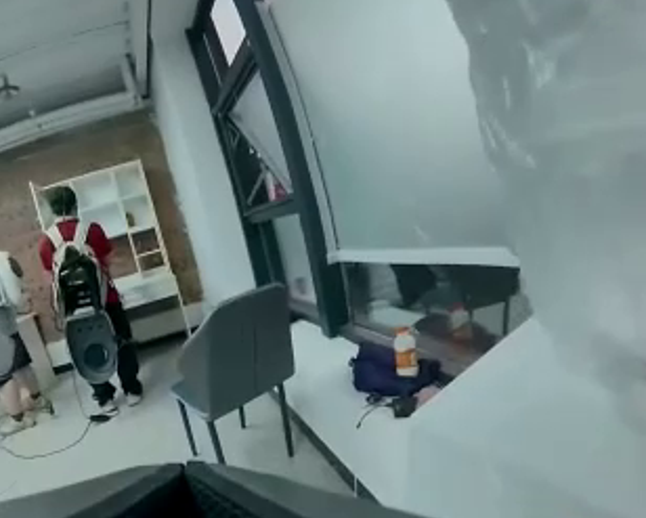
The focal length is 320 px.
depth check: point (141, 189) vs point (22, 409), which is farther Point (141, 189).
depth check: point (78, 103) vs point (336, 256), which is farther Point (78, 103).
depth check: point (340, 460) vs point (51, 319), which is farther Point (51, 319).
